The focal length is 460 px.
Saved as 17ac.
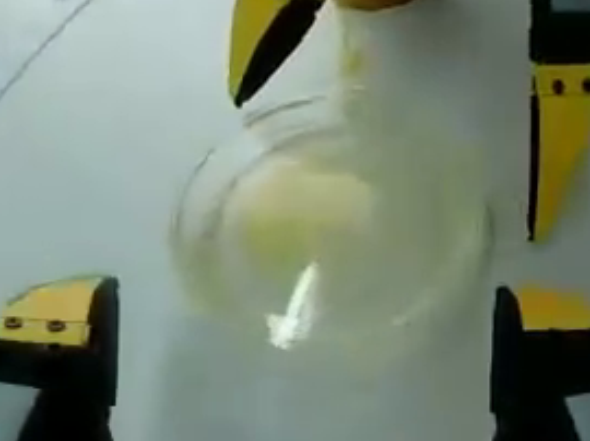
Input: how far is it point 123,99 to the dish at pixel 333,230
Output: 15.2 cm
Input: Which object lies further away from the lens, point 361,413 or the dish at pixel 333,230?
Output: The dish at pixel 333,230
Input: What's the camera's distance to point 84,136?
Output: 23.0 cm
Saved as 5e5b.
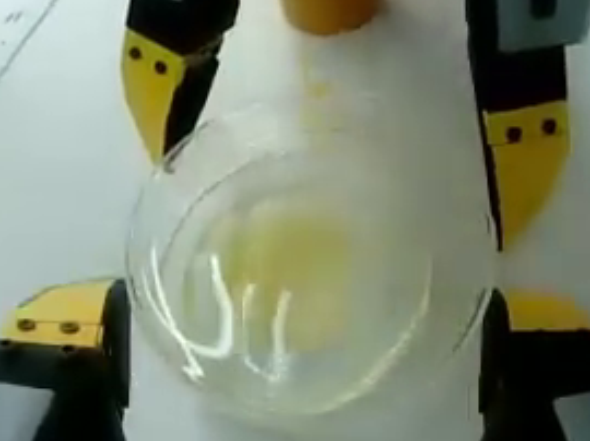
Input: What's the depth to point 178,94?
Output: 13.1 cm
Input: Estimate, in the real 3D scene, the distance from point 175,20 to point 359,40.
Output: 15.6 cm
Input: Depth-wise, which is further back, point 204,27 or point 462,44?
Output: Point 462,44
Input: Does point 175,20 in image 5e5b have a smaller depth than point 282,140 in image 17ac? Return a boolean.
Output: True
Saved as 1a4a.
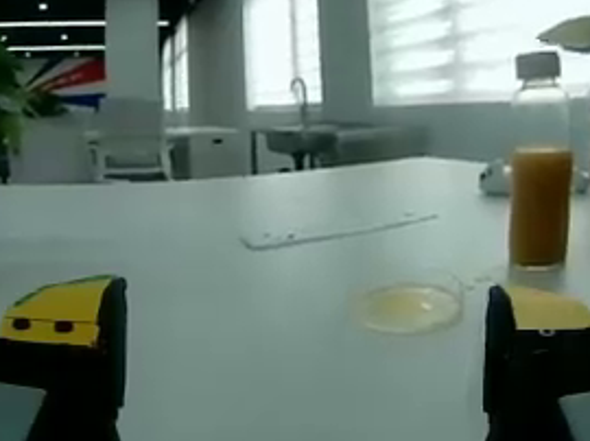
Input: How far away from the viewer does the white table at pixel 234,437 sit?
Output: 26.0 cm
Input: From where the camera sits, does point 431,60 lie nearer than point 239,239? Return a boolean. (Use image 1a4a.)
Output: False
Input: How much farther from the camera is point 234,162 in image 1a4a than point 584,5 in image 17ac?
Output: 309.6 cm
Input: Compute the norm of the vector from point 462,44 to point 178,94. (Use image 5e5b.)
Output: 17.3 cm
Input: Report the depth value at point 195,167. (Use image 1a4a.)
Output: 324.6 cm
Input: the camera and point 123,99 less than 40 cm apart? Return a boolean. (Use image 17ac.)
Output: True
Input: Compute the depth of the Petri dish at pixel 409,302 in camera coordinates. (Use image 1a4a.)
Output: 44.2 cm
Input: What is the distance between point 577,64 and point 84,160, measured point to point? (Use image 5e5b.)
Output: 27.8 cm
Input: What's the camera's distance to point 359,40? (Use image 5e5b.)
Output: 24.3 cm
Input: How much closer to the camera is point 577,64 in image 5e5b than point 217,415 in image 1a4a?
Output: 7.1 cm
